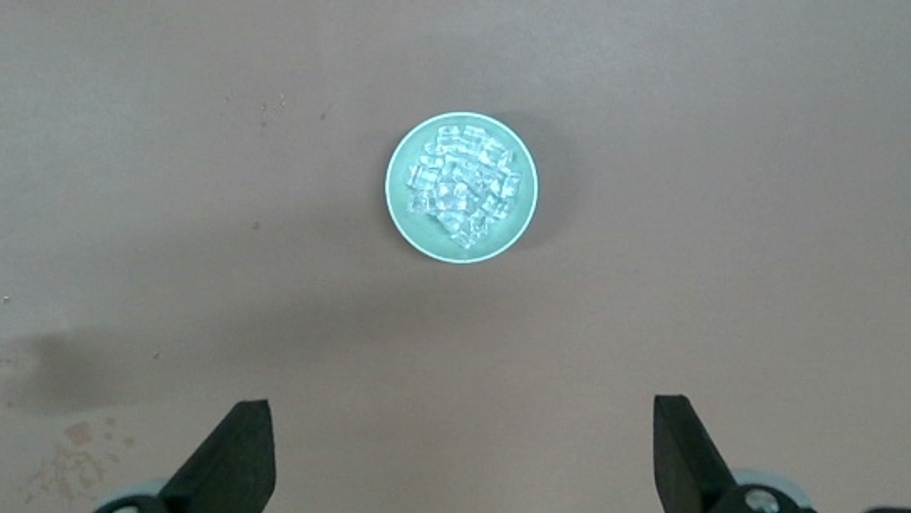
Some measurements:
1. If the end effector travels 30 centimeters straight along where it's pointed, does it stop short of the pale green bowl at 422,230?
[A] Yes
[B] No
[A]
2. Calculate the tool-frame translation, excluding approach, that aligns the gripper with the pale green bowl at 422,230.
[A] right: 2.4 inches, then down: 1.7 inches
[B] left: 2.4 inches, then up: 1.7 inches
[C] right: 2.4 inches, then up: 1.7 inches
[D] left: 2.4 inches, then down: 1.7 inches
[D]
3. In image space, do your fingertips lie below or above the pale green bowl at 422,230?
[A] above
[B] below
[B]
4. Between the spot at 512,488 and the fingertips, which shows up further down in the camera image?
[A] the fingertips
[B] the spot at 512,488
[B]
